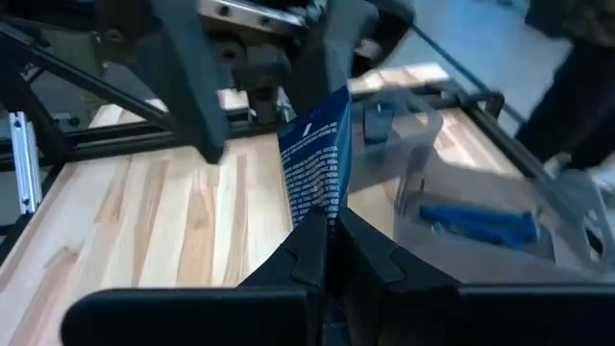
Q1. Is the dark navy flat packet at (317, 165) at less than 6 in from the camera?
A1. yes

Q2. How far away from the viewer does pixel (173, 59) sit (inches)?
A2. 4.1 in

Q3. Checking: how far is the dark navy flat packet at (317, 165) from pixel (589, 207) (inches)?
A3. 14.5 in

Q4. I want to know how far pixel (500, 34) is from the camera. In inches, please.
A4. 113.9 in

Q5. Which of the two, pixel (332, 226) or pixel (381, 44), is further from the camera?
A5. pixel (381, 44)

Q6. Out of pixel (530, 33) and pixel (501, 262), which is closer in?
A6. pixel (501, 262)

